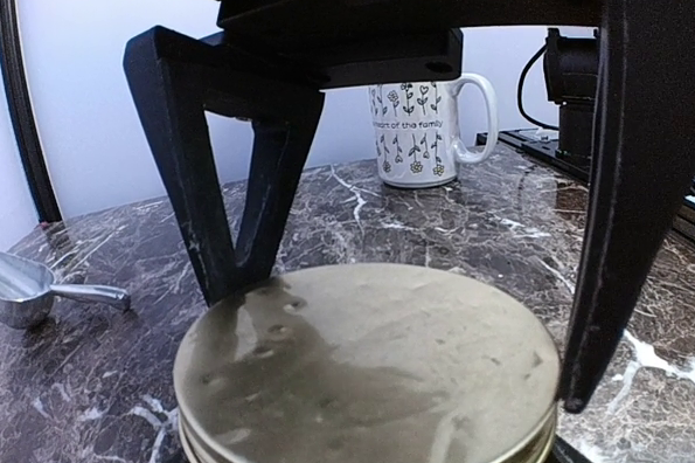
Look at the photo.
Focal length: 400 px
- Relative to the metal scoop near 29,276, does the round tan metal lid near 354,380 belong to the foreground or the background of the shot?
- The foreground
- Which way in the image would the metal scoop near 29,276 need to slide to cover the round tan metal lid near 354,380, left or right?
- Right
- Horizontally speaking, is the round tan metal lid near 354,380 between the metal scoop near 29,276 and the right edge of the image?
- Yes
